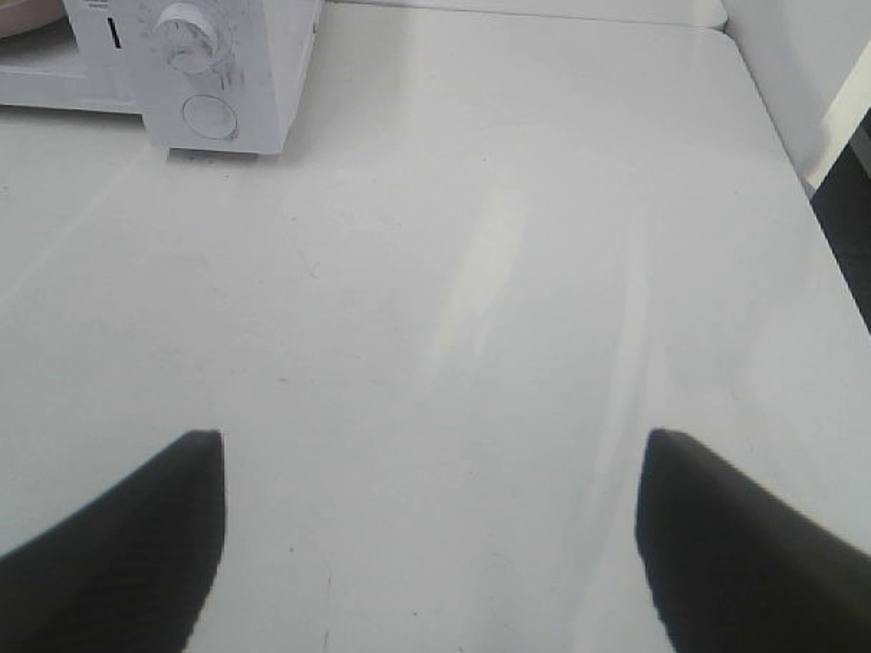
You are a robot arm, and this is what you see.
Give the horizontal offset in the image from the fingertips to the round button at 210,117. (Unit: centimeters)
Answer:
14.3 to the left
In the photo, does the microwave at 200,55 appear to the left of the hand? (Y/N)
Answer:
Y
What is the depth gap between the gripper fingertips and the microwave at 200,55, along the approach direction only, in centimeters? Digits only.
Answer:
35.5
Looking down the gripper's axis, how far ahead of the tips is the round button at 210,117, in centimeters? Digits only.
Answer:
39.9
